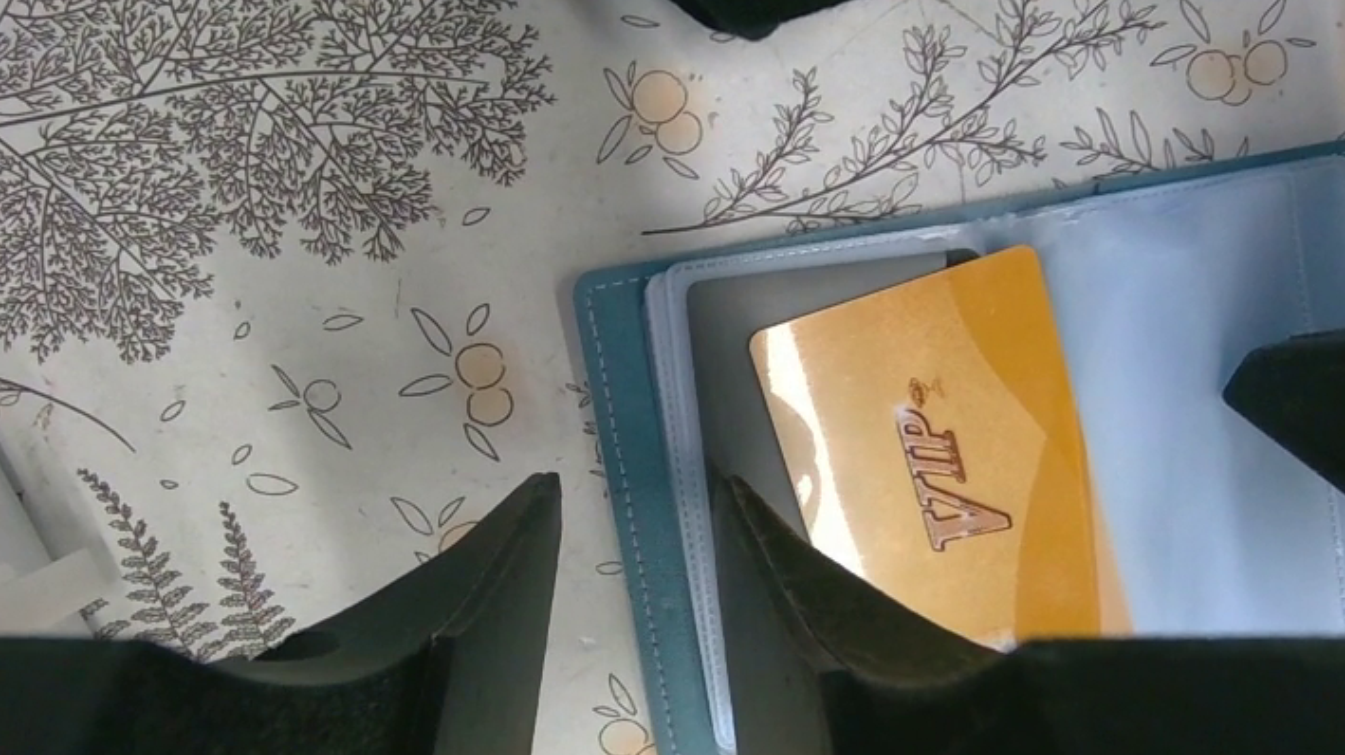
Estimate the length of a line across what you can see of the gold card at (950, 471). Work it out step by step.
Actual size ≈ 5.2 cm
Opposite edges: (805, 512), (1079, 436)
Apparent size = √((1079 − 805)² + (512 − 436)²) = 284 px
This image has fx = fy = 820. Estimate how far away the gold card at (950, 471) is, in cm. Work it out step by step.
Distance from the camera = focal length × actual size / apparent size = 820 × 5.2 / 284 = 15.0 cm
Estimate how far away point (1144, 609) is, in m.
0.156
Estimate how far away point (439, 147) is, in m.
0.152
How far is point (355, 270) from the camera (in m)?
0.155
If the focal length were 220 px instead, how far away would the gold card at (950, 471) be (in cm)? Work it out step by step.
Distance from the camera = focal length × actual size / apparent size = 220 × 5.2 / 284 = 4.0 cm
